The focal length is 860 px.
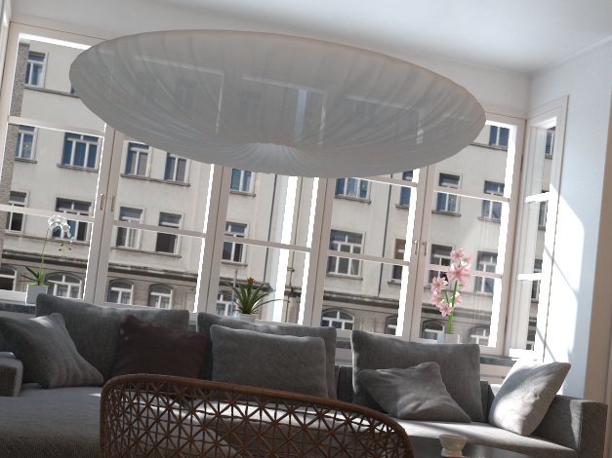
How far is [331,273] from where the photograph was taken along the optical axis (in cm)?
5587

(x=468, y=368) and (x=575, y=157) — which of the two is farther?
(x=575, y=157)

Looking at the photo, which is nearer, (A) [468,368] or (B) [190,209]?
(A) [468,368]

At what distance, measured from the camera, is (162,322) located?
15.2 feet

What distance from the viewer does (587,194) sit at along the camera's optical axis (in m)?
5.26

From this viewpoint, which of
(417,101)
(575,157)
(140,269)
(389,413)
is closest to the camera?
(417,101)

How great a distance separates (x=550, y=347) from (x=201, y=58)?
3.63 metres

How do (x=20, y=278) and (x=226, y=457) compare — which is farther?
(x=20, y=278)

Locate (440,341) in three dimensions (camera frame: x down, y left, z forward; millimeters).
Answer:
(732, -873, 5592)

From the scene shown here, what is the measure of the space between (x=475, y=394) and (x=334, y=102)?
297cm

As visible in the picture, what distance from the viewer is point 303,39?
2428 millimetres

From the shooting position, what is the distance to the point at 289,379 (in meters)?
4.56

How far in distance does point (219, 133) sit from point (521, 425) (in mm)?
2511

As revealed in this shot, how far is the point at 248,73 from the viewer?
2476mm

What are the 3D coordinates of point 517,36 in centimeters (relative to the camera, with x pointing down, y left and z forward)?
(-118, -130, 543)

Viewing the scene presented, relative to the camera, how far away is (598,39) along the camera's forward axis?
5.33m

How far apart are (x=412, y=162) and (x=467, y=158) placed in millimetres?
53615

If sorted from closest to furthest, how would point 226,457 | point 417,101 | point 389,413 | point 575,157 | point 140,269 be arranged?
point 226,457, point 417,101, point 389,413, point 575,157, point 140,269

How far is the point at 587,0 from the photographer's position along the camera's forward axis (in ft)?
15.7

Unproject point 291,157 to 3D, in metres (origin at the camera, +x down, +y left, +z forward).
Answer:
(-0.27, 0.06, 3.23)

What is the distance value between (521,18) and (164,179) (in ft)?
185

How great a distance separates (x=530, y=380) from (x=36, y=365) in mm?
2533

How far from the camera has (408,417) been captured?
4.47 meters
